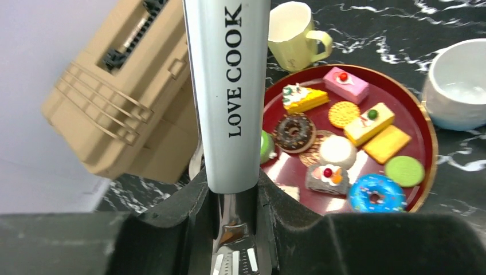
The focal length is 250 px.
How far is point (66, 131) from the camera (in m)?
0.374
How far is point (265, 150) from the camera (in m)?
0.419
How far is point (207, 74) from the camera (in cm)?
6.9
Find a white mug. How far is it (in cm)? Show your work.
Position in the image: (454, 86)
Edges: (453, 44), (453, 129)
Size in the image = 129 - 44 = 85 px
Actual size ≈ 10.9 cm
Distance from the camera = focal length · actual size / size in the image = 250 · 10.9 / 85 = 32.1 cm
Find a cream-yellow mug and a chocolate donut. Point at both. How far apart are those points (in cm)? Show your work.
Cream-yellow mug: pixel (294, 34), depth ≈ 41.2 cm
Chocolate donut: pixel (294, 133), depth ≈ 42.3 cm
Offset in the image plane ≈ 16.5 cm
Depth offset = 42.3 - 41.2 = 1.1 cm
Straight-line distance = √(offset in the image plane² + depth offset²) = √(16.5² + 1.1²) = 16.5 cm
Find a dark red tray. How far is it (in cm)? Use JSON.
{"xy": [286, 168], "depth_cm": 42.3}
